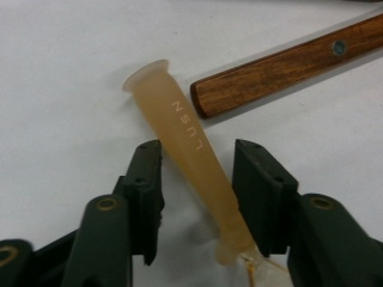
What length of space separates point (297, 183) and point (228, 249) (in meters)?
0.042

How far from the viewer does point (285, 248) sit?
0.246ft

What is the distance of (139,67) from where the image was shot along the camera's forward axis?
112 millimetres

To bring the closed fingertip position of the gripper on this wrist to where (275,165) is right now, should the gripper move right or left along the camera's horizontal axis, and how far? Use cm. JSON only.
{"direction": "right", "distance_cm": 2.2}

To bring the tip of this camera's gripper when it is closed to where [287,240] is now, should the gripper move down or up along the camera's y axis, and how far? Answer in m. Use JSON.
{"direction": "down", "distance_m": 0.019}

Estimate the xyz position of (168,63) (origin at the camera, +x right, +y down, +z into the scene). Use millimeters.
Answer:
(-10, -35, 113)

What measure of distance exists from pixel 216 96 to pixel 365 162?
0.073m

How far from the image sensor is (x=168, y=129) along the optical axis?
8.9 centimetres

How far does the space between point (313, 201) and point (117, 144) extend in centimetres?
7.6

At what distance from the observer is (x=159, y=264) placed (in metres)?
0.107

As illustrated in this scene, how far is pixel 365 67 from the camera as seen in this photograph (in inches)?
4.72

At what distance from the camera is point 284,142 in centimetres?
11.5

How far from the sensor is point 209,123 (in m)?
0.113

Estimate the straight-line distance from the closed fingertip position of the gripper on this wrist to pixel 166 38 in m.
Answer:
0.056

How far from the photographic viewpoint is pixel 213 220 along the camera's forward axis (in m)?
0.107

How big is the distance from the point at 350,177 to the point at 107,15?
5.04 inches

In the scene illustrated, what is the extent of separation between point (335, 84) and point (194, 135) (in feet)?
0.240

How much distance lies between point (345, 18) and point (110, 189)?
129 mm

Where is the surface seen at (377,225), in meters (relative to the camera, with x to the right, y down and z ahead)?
(0.080, 0.035, 0.116)

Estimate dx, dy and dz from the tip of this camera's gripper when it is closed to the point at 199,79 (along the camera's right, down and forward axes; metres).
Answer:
(0.000, -0.036, 0.000)

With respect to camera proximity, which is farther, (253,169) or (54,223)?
(54,223)

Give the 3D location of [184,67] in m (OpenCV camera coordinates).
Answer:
(-0.003, -0.033, 0.114)

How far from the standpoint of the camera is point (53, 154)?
10.7cm

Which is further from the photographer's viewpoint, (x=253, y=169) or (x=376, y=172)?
(x=376, y=172)
